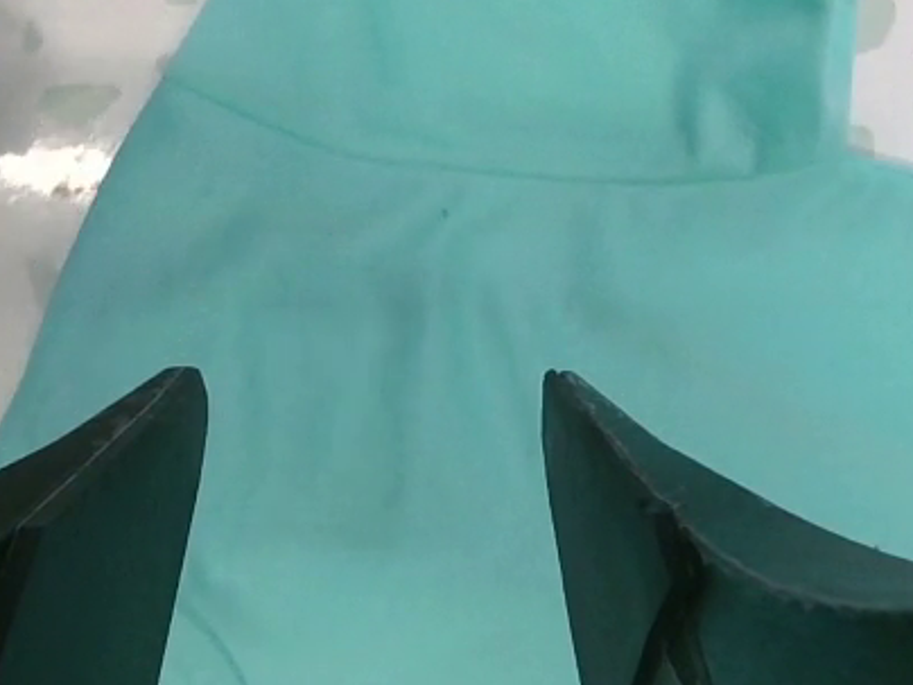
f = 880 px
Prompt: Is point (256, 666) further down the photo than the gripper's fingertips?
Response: yes

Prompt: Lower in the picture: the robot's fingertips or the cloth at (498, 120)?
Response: the robot's fingertips

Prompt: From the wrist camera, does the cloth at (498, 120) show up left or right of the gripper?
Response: right

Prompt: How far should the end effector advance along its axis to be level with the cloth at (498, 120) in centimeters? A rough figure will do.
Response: 11 centimetres

